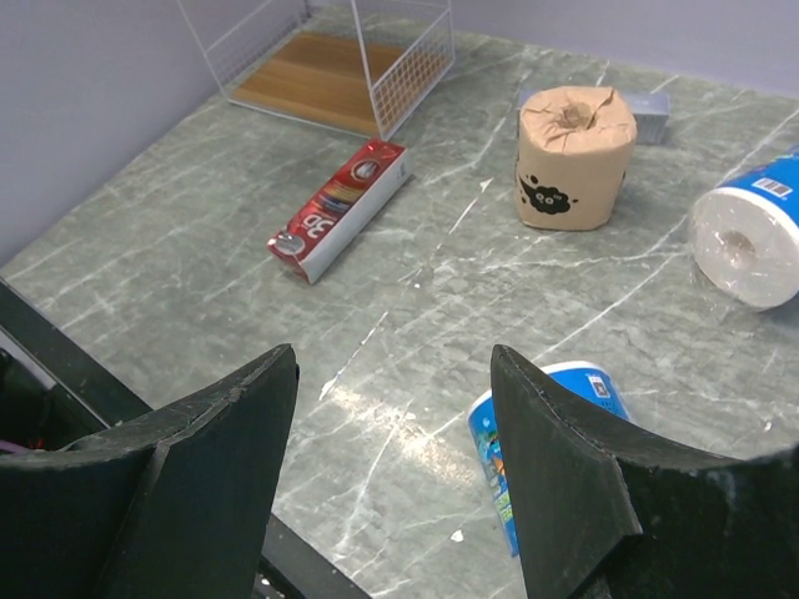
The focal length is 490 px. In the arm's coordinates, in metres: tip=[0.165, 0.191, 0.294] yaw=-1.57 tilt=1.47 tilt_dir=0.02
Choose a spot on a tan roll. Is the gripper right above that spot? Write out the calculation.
Tan roll: at (578, 131)
Where the gripper would land: (469, 521)
Error right in the picture ≈ 0.128 m
Error up in the picture ≈ 0.311 m
Picture right, in the arm's axes = (cos(yaw), sin(yaw)) = (cos(-1.57), sin(-1.57)) = (0.001, -1.000)
Picture up, in the arm's axes = (-sin(yaw), cos(yaw)) = (1.000, 0.001)
Move = error right × picture right + error up × picture up = 0.128 × (0.001, -1.000) + 0.311 × (1.000, 0.001) = (0.311, -0.128) m
New position = tip + move = (0.165, 0.191) + (0.311, -0.128) = (0.476, 0.063) m
Distance to move = √(0.311² + (-0.128)²) = 0.336 m
Lined up (within 0.02 m)? 0.336 ≥ 0.02, so no
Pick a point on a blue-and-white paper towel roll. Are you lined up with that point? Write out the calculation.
Blue-and-white paper towel roll: at (744, 230)
Where the gripper would land: (469, 521)
Error right in the picture ≈ 0.246 m
Error up in the picture ≈ 0.204 m
Picture right, in the arm's axes = (cos(yaw), sin(yaw)) = (cos(-1.57), sin(-1.57)) = (0.001, -1.000)
Picture up, in the arm's axes = (-sin(yaw), cos(yaw)) = (1.000, 0.001)
Move = error right × picture right + error up × picture up = 0.246 × (0.001, -1.000) + 0.204 × (1.000, 0.001) = (0.204, -0.246) m
New position = tip + move = (0.165, 0.191) + (0.204, -0.246) = (0.369, -0.055) m
Distance to move = √(0.204² + (-0.246)²) = 0.320 m
Lined up (within 0.02 m)? 0.320 ≥ 0.02, so no
